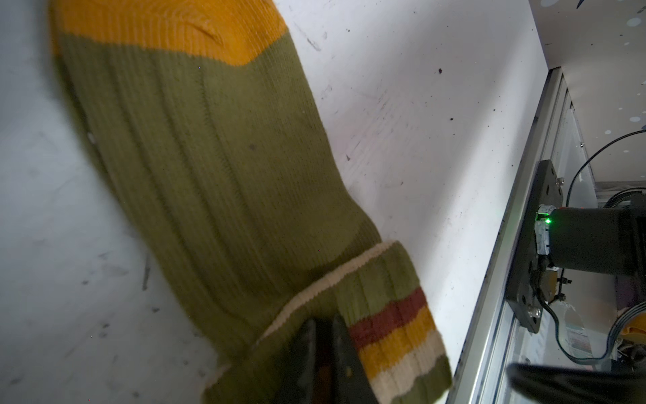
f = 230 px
i need the depth for the spot at [165, 266]
=> ~7.7 cm
Give an estimate of the distance between the socks near [216, 167] and the spot at [425, 78].
=> ~16.6 cm
Tell me the distance from the viewpoint to the socks near [216, 167].
=> ~8.5 cm
